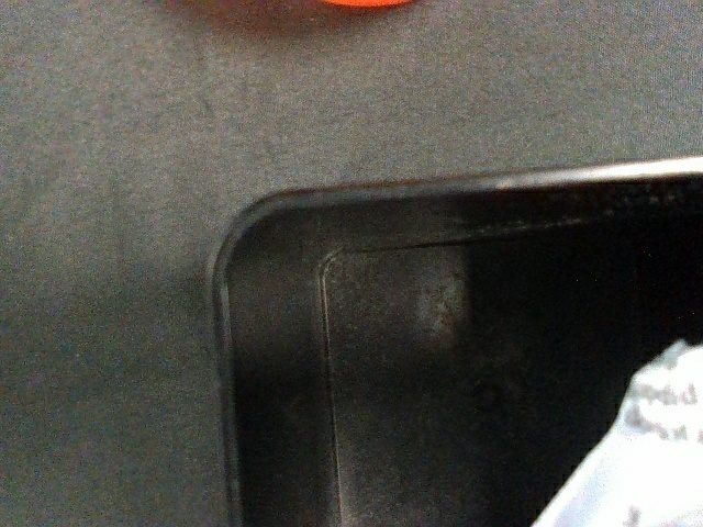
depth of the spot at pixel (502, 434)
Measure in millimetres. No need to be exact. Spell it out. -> One hundred ninety-five millimetres
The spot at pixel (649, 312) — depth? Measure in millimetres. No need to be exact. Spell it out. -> One hundred ninety-one millimetres
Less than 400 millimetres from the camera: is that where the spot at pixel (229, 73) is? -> Yes
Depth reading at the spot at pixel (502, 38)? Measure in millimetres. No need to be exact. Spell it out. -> One hundred ninety-seven millimetres
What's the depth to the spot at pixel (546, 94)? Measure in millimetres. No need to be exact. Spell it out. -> One hundred ninety-seven millimetres
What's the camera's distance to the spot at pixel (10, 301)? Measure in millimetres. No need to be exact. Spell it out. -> Two hundred millimetres
